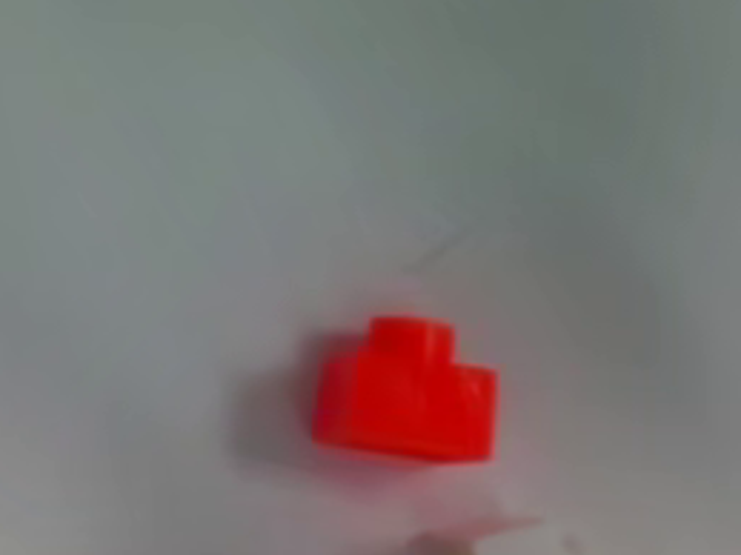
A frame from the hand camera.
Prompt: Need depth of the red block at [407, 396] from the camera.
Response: 7 inches.

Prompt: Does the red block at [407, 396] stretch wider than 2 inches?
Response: No.

